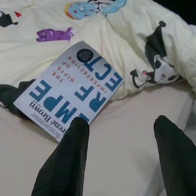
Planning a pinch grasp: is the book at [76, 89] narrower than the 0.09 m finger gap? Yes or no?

no

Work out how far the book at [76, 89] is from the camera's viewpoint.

approximately 0.416 m

